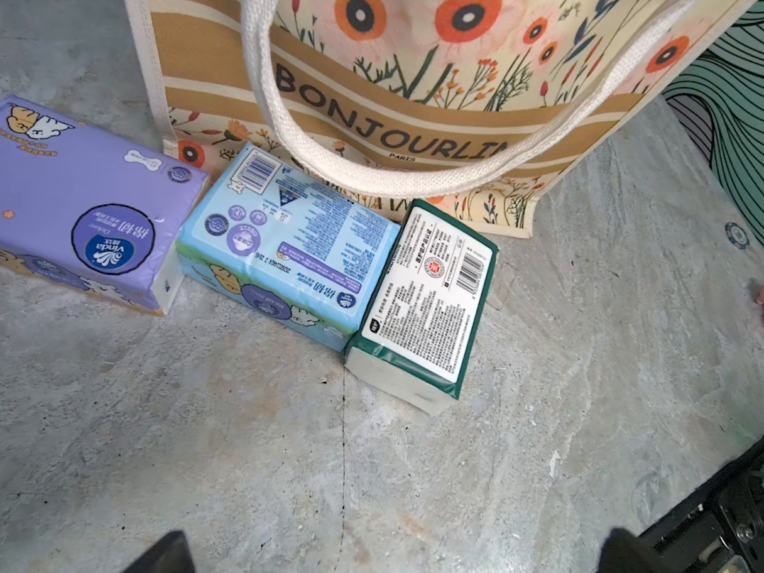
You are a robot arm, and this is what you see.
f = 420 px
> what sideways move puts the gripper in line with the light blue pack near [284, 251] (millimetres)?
left: 81 millimetres
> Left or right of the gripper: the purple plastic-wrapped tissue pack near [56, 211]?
left
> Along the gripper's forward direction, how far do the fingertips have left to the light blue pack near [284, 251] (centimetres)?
around 22.5 centimetres
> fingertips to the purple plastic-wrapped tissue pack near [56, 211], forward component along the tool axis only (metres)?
around 0.202 metres
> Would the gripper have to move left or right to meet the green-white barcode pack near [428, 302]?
right
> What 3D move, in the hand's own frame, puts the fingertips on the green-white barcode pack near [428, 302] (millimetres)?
right: 25 millimetres; down: 58 millimetres; forward: 225 millimetres
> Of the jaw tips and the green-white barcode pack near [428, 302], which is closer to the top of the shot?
the green-white barcode pack near [428, 302]
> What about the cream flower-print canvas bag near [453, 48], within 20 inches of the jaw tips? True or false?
true
